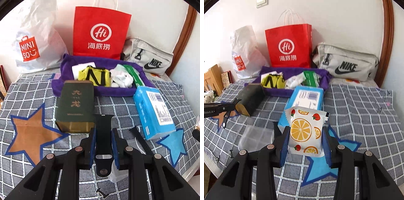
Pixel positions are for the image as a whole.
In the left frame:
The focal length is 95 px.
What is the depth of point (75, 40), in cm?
31.1
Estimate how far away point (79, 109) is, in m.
0.18
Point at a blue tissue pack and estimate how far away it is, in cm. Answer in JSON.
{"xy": [152, 110], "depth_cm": 22.2}
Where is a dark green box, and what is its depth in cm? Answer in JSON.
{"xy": [75, 104], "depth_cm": 18.6}
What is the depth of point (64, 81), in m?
0.24
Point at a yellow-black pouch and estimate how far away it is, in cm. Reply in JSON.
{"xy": [95, 75], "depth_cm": 29.7}
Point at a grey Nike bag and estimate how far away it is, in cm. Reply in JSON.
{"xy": [149, 58], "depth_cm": 40.1}
